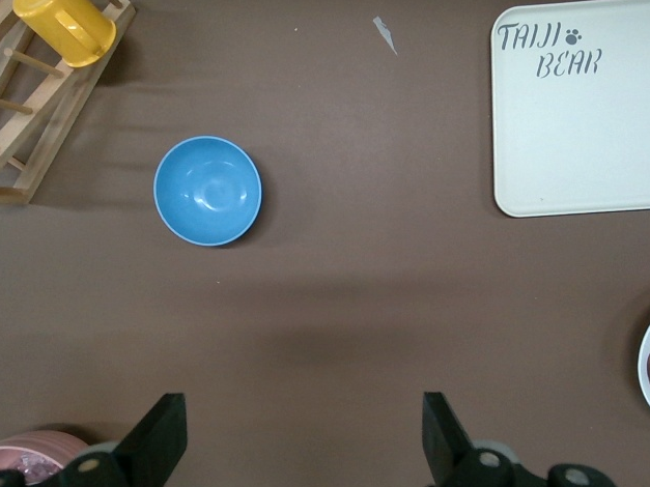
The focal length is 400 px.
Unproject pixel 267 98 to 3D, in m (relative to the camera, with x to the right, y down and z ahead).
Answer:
(-0.075, -0.191, 0.532)

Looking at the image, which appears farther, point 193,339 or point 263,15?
point 193,339

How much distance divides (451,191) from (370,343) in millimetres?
236

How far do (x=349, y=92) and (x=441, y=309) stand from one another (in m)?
0.32

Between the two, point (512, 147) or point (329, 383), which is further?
point (329, 383)

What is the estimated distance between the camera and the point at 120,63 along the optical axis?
0.53 metres

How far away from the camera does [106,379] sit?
0.58 metres

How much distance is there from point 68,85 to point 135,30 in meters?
0.11

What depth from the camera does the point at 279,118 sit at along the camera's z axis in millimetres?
534

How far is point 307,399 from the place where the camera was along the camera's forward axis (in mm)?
572

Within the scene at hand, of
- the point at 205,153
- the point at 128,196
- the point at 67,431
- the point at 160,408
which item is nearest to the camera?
the point at 160,408

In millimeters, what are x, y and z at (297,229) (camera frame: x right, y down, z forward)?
(-38, -19, 548)

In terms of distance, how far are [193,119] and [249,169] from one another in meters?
0.11

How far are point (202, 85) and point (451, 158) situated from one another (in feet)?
1.12

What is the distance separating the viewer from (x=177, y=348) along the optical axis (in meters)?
0.57

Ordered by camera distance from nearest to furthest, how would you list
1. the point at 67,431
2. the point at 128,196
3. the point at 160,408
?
1. the point at 160,408
2. the point at 128,196
3. the point at 67,431

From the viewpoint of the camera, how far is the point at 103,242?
1.838ft

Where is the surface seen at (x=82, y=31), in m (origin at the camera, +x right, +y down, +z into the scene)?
(-0.264, -0.230, 0.440)

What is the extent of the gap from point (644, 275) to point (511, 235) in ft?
0.63

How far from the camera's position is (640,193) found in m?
0.52

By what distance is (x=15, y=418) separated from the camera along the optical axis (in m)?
0.59

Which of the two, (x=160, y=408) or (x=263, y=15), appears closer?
(x=160, y=408)

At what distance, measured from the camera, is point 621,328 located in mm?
545
